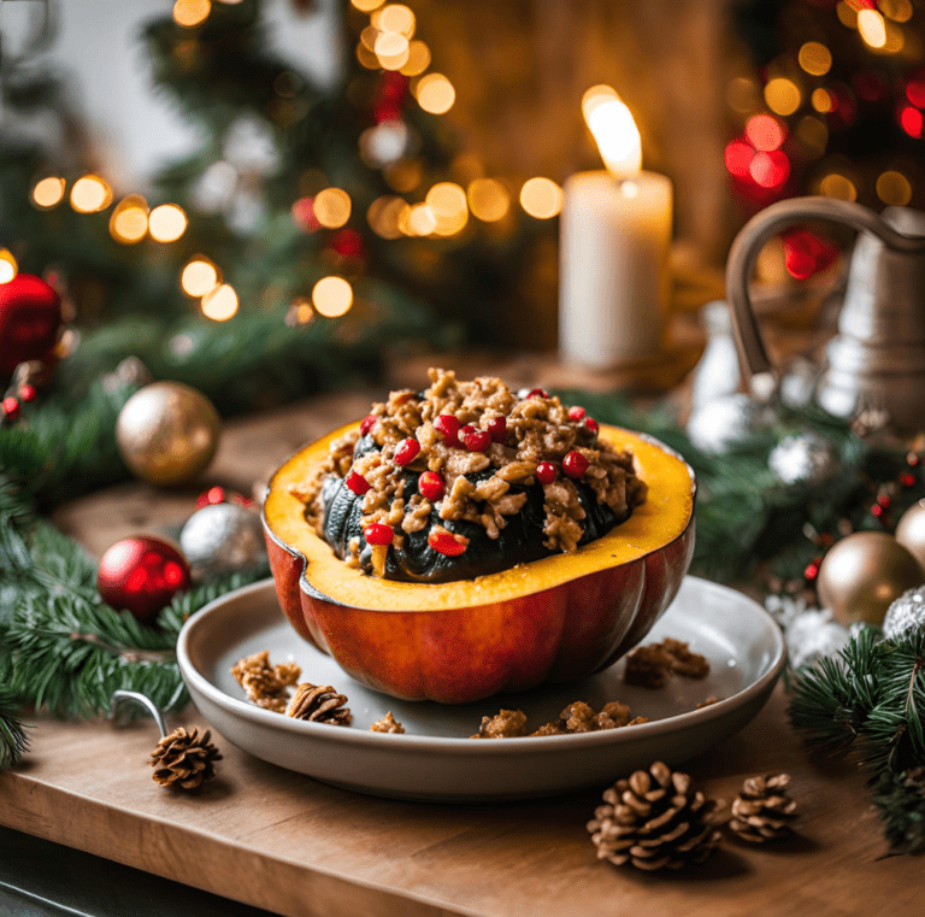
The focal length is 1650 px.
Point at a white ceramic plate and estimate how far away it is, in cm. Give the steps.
Position in the image: (452, 726)
Edges: (201, 711), (770, 692)
Size in the image = √((770 - 201)² + (711 - 692)²) = 569 px
Physical size ≈ 19.4 cm
Distance from the camera = focal length × physical size / size in the image = 1650 × 19.4 / 569 = 56.3 cm
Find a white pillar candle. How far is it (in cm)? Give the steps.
Position in the image: (614, 247)
Edges: (612, 365), (617, 95)
Size in the image = √((617 - 612)² + (365 - 95)²) = 270 px
Physical size ≈ 16.4 cm
Distance from the camera = focal length × physical size / size in the image = 1650 × 16.4 / 270 = 100.2 cm
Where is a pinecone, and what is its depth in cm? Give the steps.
Position in the image: (654, 821)
Edges: (588, 823), (712, 821)
Size in the image = √((712 - 588)² + (823 - 821)²) = 124 px
Physical size ≈ 4.0 cm
Distance from the camera = focal length × physical size / size in the image = 1650 × 4.0 / 124 = 53.2 cm
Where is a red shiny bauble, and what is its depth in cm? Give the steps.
Position in the image: (142, 575)
Edges: (96, 586), (188, 565)
Size in the image = √((188 - 96)² + (586 - 565)²) = 94 px
Physical size ≈ 3.9 cm
Distance from the camera = focal length × physical size / size in the image = 1650 × 3.9 / 94 = 68.5 cm
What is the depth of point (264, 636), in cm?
65.5
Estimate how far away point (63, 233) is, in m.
1.26
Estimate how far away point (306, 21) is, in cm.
122.2
